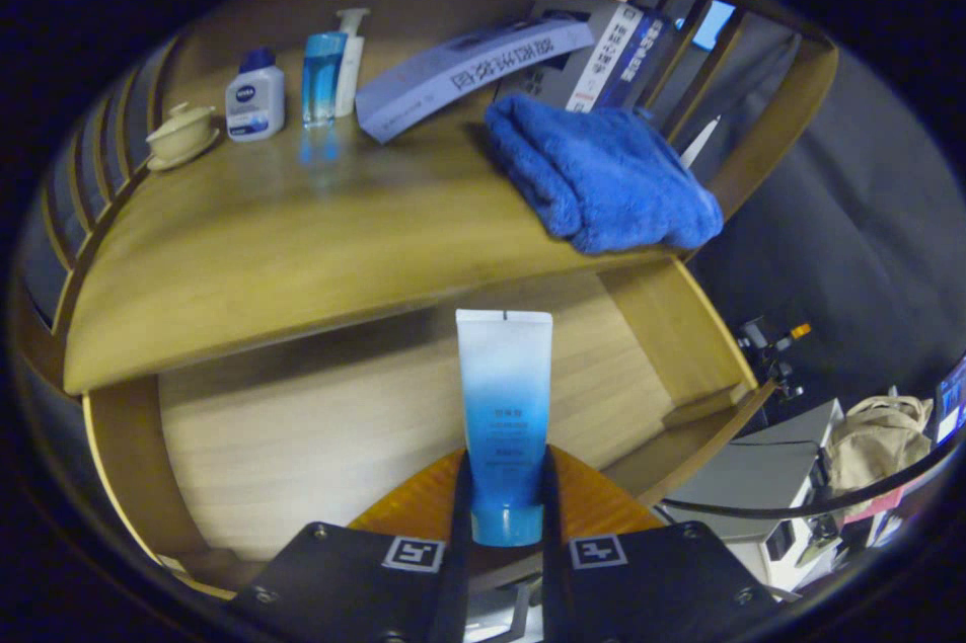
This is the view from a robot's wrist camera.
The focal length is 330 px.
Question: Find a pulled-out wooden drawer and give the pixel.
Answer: [300, 438]

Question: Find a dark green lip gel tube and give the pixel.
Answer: Dark green lip gel tube not found.

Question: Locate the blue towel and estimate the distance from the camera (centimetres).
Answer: [602, 177], 19 centimetres

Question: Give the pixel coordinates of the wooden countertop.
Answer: [280, 246]

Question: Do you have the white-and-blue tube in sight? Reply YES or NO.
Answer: YES.

